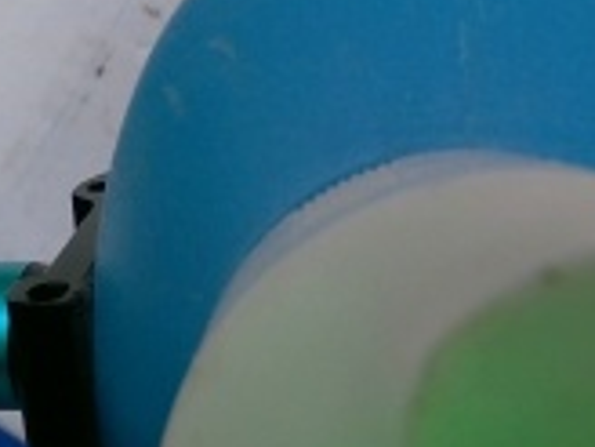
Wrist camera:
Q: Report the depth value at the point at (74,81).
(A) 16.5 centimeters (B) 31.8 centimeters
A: (B) 31.8 centimeters
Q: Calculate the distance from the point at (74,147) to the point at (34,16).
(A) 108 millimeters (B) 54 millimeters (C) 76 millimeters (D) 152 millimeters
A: (B) 54 millimeters
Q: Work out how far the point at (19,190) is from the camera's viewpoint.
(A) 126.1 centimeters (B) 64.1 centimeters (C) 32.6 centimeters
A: (C) 32.6 centimeters
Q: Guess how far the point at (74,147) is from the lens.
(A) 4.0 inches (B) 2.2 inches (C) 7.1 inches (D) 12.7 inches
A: (D) 12.7 inches
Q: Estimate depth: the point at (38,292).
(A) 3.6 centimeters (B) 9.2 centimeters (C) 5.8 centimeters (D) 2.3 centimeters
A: (B) 9.2 centimeters
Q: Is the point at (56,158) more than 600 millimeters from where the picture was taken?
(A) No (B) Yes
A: (A) No
